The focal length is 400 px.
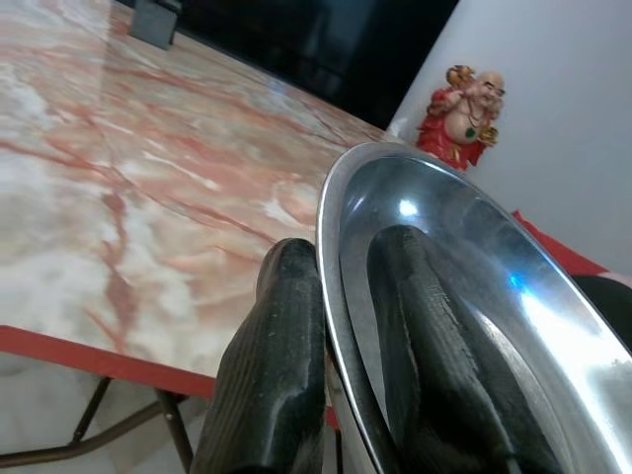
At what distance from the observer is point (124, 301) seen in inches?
8.59

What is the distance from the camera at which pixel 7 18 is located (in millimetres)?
482

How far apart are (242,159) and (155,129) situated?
0.307 feet

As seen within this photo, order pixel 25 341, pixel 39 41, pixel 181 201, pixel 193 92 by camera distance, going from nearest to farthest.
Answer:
pixel 25 341, pixel 181 201, pixel 39 41, pixel 193 92

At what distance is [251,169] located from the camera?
1.426ft

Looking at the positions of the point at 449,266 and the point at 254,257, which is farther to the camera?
the point at 254,257

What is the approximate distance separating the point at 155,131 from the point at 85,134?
0.250ft

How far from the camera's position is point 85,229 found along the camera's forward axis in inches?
9.78

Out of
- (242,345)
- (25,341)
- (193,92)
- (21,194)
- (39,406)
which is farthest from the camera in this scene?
(39,406)

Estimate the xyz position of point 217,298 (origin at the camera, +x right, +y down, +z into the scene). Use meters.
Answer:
(-0.065, 0.040, 0.252)

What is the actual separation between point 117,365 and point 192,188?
184 millimetres

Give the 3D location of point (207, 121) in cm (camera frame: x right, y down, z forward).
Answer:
(-13.9, -14.0, 49.5)

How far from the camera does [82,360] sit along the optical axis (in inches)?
7.61

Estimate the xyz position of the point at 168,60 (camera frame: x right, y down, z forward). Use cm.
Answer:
(-24.9, -28.6, 65.1)

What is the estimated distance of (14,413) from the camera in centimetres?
80.6

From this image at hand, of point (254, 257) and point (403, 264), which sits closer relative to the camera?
point (403, 264)

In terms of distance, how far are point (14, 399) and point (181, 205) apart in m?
0.81

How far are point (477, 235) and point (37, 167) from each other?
291mm

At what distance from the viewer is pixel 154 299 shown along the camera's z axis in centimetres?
22.9

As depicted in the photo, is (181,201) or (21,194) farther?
(181,201)

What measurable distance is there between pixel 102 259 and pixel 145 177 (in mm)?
112

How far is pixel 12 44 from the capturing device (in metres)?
0.42

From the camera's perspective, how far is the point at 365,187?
0.491ft
